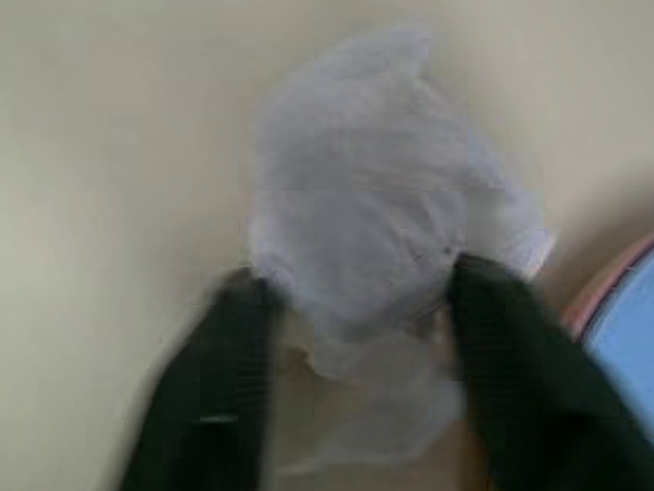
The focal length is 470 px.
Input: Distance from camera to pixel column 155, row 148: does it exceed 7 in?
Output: no
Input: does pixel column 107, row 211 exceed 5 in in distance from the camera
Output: no
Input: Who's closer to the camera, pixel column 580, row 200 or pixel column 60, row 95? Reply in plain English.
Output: Looking at pixel column 580, row 200 and pixel column 60, row 95, the camera sits closer to pixel column 60, row 95.
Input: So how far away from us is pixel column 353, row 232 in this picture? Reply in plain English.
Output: The z-distance from the camera to pixel column 353, row 232 is 3.4 in.
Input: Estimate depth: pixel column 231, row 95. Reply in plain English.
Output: The distance from the camera to pixel column 231, row 95 comes out to 4.1 in.
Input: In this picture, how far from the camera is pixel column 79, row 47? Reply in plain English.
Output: From where the picture was taken, pixel column 79, row 47 is about 4.0 in away.
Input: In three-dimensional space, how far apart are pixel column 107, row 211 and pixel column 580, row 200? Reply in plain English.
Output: From pixel column 107, row 211 to pixel column 580, row 200 it is 4.9 in.
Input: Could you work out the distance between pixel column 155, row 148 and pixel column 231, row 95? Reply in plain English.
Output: Straight-line distance, pixel column 155, row 148 to pixel column 231, row 95: 0.8 in.
